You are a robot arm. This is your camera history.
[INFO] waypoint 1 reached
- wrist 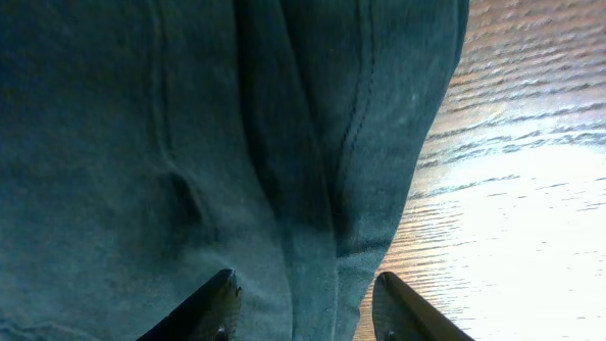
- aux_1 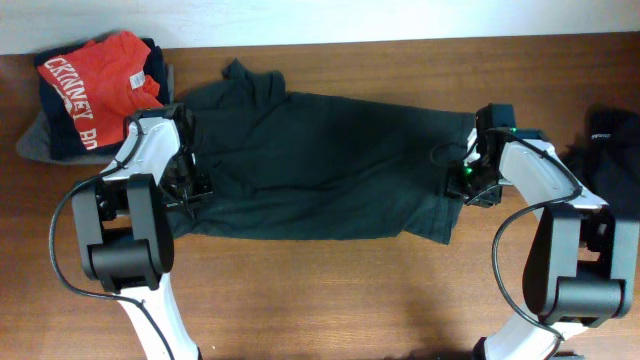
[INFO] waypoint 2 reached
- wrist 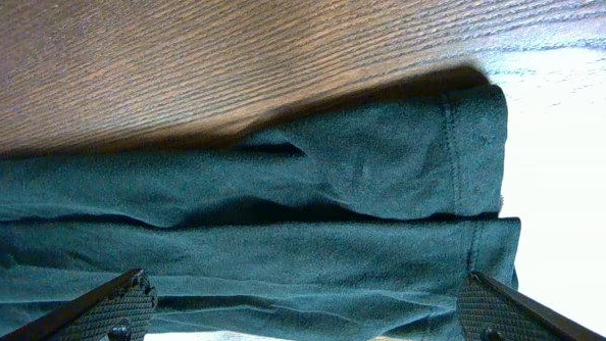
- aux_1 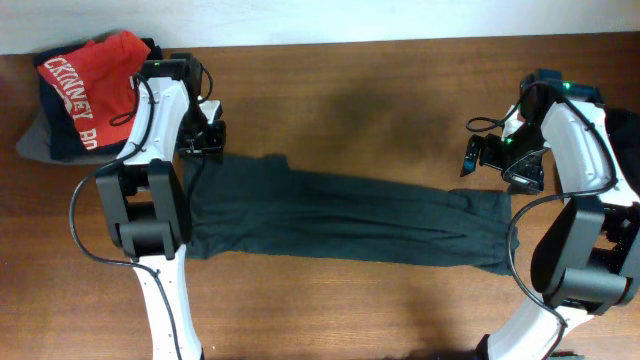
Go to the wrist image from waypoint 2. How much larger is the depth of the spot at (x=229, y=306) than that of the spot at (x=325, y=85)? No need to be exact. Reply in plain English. Approximately 9cm.
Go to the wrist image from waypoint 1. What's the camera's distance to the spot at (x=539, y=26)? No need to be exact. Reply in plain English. Somewhere near 8cm.
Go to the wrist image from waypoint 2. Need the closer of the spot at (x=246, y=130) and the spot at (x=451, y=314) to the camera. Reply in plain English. It's the spot at (x=246, y=130).
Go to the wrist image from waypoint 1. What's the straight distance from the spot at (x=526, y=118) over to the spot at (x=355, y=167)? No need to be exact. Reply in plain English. approx 5cm
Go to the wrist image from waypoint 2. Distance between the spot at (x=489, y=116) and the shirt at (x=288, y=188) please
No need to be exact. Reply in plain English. Approximately 11cm.
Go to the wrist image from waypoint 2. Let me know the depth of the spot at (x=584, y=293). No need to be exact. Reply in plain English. Maybe 20cm.
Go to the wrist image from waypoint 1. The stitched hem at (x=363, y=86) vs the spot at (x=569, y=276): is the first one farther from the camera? No.
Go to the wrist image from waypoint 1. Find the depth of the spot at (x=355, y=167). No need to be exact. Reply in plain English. I'd say 10cm.
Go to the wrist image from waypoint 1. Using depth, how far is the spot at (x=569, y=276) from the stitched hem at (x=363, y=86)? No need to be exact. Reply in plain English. Just about 10cm.
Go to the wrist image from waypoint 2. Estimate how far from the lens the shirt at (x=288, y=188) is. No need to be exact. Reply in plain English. I'd estimate 19cm.
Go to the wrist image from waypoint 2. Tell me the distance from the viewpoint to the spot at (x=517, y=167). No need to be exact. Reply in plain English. Approximately 17cm.
